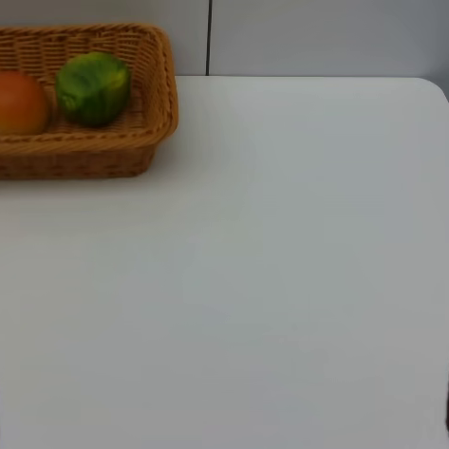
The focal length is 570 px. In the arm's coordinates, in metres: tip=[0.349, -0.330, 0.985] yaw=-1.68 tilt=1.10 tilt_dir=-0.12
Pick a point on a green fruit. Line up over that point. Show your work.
Green fruit: pixel (93, 81)
Going straight down, the gripper lands: below the picture
Error right in the picture ≈ -0.094 m
Error up in the picture ≈ 0.384 m
Picture right, in the arm's axes = (cos(yaw), sin(yaw)) = (cos(-1.68), sin(-1.68)) = (-0.109, -0.994)
Picture up, in the arm's axes = (-sin(yaw), cos(yaw)) = (0.994, -0.109)
Move = error right × picture right + error up × picture up = -0.094 × (-0.109, -0.994) + 0.384 × (0.994, -0.109) = (0.392, 0.052) m
New position = tip + move = (0.349, -0.330) + (0.392, 0.052) = (0.741, -0.278) m
Length of the move = √(0.392² + 0.052²) = 0.395 m
Lined up already (within 0.02 m)? 0.395 ≥ 0.02, so no
